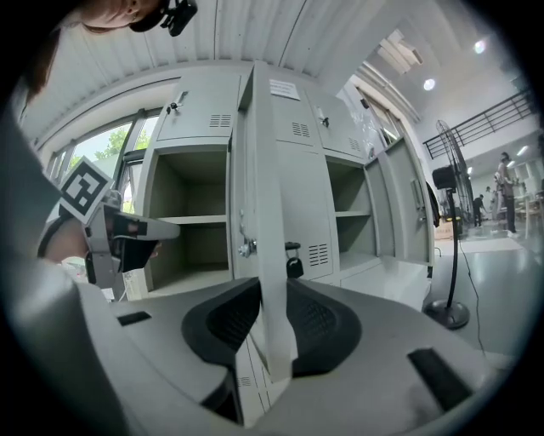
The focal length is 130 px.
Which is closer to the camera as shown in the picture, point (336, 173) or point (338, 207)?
point (336, 173)

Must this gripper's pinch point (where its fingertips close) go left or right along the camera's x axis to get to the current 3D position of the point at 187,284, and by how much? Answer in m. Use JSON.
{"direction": "left", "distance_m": 0.271}

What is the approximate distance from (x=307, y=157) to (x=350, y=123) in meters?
0.424

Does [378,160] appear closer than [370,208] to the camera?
Yes

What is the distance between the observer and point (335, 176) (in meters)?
0.622

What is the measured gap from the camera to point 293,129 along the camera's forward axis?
41.8 cm

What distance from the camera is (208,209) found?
25.11 inches

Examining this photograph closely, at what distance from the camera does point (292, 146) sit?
1.327ft

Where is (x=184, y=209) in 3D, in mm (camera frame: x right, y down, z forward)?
(-443, -29, 556)

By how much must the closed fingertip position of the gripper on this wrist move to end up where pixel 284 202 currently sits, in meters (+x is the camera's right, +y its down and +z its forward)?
(0.037, -0.090, 0.259)

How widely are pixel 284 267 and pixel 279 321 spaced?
0.055 m

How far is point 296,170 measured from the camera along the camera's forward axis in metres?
0.392

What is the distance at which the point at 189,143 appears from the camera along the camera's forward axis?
0.316m

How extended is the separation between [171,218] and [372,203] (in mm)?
753

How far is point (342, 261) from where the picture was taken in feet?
1.569

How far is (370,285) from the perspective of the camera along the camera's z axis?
406 millimetres

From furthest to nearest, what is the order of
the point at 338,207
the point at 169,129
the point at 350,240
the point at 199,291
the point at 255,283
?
the point at 338,207, the point at 350,240, the point at 169,129, the point at 255,283, the point at 199,291

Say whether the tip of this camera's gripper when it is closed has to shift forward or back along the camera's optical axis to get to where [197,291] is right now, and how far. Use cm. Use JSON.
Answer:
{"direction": "back", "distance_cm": 3.4}

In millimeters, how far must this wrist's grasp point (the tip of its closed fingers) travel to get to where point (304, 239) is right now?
276

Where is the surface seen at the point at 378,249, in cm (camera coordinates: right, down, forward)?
(45.0, 14.7, 45.1)

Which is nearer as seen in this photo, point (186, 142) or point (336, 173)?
point (186, 142)

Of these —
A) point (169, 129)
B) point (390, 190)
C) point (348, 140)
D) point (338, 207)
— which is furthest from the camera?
point (338, 207)

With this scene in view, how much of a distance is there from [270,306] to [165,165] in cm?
52.6

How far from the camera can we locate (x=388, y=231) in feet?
1.327

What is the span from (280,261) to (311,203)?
312 millimetres

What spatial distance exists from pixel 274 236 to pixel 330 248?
339 millimetres

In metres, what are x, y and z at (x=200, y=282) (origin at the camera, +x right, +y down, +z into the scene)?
(-0.250, 0.228, 0.370)
